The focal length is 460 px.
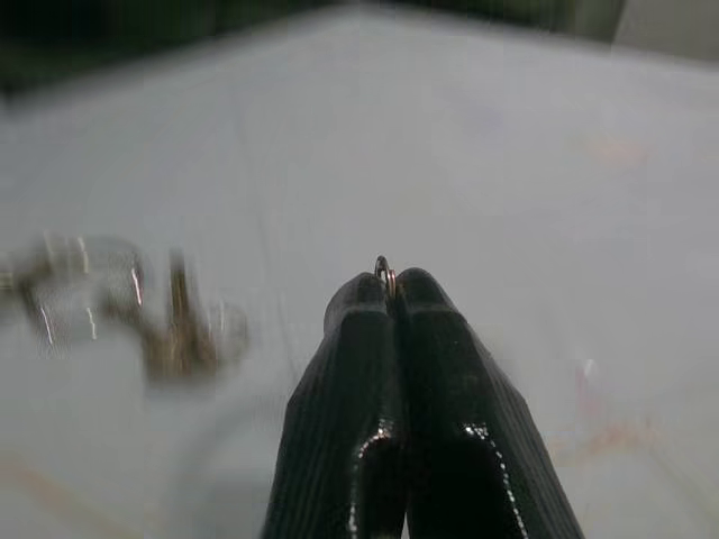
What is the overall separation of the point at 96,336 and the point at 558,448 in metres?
0.158

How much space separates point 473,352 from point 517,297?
0.139 meters

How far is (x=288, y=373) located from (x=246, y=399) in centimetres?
1.6

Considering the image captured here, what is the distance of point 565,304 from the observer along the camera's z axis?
0.644 ft

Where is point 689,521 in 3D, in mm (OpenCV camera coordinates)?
(94, 72, 129)

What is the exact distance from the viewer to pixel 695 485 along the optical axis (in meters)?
0.138

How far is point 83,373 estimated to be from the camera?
0.479ft

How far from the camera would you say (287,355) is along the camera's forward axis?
15.9 centimetres

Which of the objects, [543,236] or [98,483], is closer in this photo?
[98,483]

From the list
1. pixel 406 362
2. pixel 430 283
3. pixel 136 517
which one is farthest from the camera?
pixel 136 517

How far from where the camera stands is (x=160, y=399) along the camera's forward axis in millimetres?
141

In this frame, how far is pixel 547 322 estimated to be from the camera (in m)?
0.186

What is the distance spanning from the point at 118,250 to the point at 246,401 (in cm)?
9.5

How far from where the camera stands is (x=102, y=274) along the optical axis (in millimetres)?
179

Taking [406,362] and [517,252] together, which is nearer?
[406,362]

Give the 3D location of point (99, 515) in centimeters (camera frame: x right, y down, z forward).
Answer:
(-6.6, 6.3, 11.6)

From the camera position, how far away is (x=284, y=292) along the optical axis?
182 mm
